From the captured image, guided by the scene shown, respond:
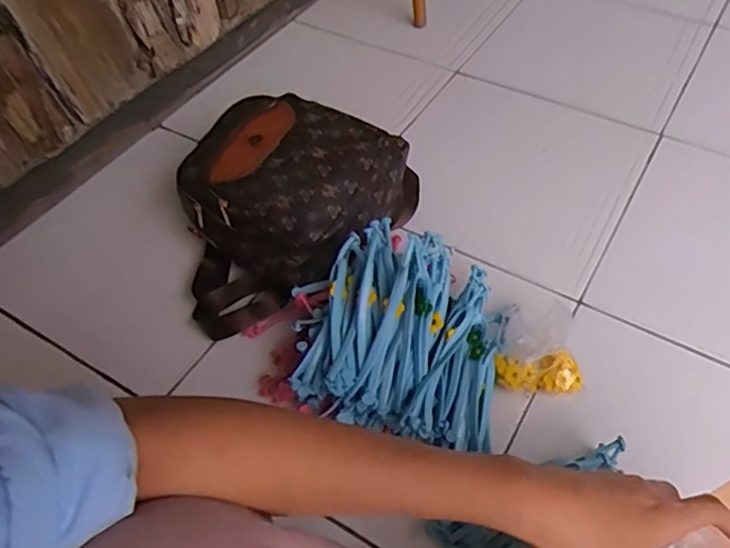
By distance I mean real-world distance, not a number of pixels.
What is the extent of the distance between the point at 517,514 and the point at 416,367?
359 millimetres

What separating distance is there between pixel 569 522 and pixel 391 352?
1.195 ft

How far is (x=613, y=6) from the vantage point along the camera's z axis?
115.0cm

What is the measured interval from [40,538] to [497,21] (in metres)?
1.182

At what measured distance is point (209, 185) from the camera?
75.5 centimetres

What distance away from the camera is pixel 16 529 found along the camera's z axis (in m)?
0.227

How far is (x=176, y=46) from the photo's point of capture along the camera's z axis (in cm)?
102.7

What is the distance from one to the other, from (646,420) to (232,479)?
783 millimetres

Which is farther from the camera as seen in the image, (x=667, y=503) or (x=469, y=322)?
(x=469, y=322)

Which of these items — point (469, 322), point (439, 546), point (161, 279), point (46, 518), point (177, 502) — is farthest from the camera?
point (161, 279)

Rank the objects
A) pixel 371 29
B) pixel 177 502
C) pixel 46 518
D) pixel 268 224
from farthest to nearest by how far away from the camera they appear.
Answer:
1. pixel 371 29
2. pixel 268 224
3. pixel 177 502
4. pixel 46 518

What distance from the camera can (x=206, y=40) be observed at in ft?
3.488

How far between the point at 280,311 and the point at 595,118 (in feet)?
2.030

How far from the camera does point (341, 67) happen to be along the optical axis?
1.080 metres

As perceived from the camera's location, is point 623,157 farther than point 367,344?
Yes

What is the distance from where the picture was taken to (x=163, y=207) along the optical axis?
98.4cm

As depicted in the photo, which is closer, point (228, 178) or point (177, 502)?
point (177, 502)

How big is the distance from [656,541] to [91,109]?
964 millimetres

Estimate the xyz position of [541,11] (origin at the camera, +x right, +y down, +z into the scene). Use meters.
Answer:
(0.367, -0.544, 1.165)

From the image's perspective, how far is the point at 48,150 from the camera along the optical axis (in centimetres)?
90.2

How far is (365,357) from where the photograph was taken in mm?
635

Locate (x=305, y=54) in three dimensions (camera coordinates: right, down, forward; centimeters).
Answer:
(-11.0, -41.5, 110.5)

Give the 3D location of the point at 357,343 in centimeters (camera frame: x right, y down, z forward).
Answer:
(-0.7, 7.7, 63.9)
